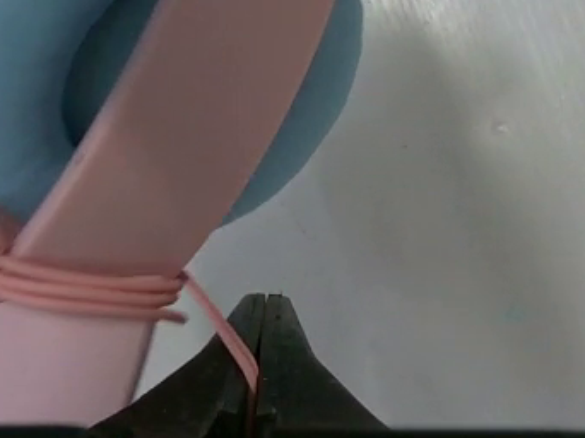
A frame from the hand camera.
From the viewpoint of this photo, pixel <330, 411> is eight centimetres away.
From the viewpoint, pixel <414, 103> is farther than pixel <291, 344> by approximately eighteen centimetres.
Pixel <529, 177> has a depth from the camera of twenty-eight centimetres.
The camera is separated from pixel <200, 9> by eleven centimetres.
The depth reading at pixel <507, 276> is twenty-eight centimetres.
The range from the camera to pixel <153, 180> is twelve centimetres.
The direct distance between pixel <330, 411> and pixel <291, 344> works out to three centimetres.
